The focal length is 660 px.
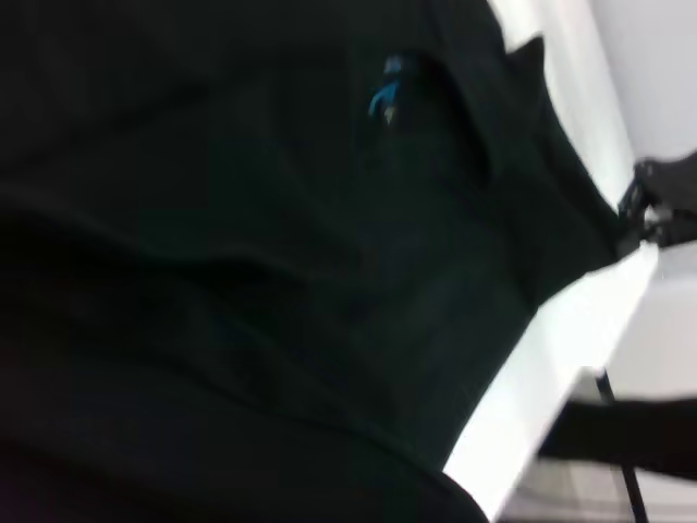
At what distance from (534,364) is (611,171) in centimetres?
39.5

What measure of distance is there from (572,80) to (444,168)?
38.8cm

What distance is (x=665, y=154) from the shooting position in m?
0.867

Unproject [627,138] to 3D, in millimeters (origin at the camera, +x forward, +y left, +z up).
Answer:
(875, -375, 166)

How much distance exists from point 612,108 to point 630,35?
0.321ft

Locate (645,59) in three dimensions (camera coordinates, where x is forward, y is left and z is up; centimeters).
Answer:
(84.6, -38.4, 26.1)

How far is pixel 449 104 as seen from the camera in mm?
414

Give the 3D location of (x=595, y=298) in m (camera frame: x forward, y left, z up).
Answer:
(0.586, -0.223, -0.028)

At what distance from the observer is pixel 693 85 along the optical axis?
2.713ft

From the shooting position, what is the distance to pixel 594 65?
31.76 inches

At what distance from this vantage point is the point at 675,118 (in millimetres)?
848

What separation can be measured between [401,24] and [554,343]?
0.248 m

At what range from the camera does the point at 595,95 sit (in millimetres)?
775

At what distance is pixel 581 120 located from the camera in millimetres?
694

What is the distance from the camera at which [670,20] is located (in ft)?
2.681

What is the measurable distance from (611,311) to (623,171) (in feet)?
0.851

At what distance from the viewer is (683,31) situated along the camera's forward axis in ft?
2.670
